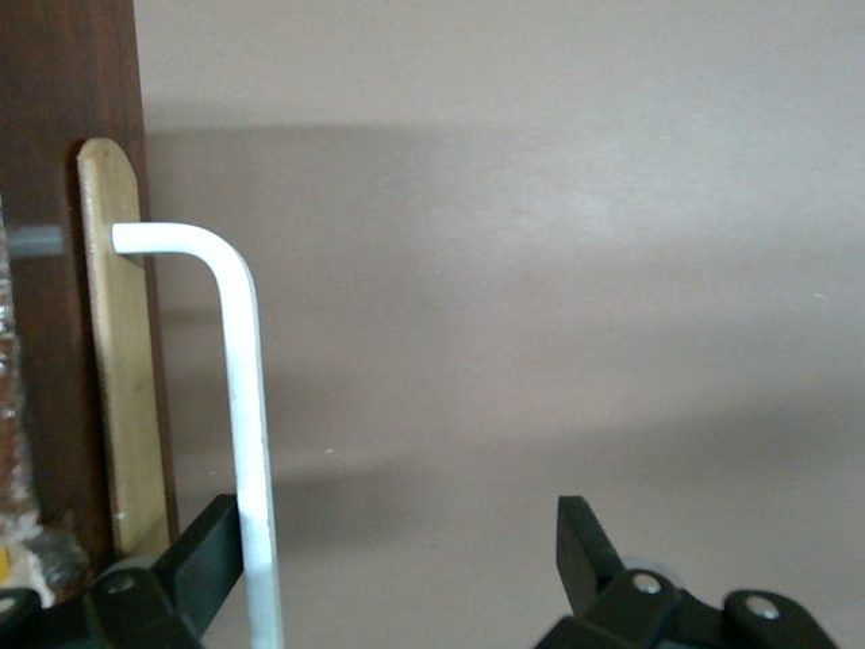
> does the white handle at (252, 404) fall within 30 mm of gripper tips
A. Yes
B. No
B. No
